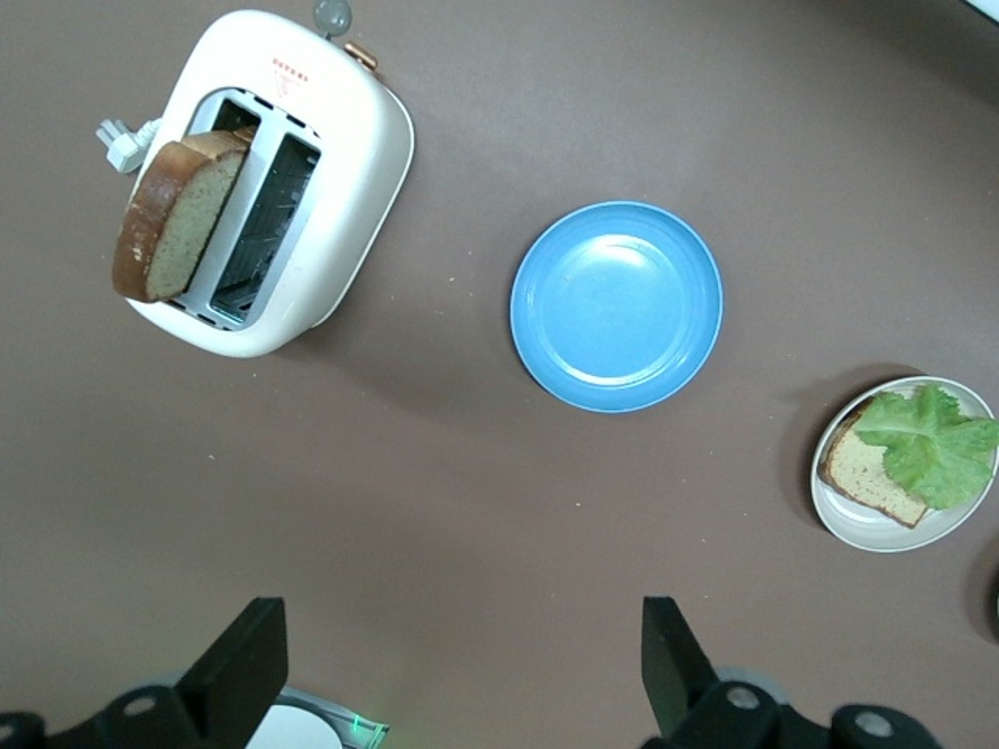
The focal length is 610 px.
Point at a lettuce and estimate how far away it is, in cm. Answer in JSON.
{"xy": [938, 456], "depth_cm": 61.5}
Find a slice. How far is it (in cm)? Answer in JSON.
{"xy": [189, 180], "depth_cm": 32.7}
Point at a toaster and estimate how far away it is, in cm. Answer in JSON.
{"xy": [323, 170], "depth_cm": 38.8}
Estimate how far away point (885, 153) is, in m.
0.56
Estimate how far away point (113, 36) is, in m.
0.50
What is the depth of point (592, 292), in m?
0.57
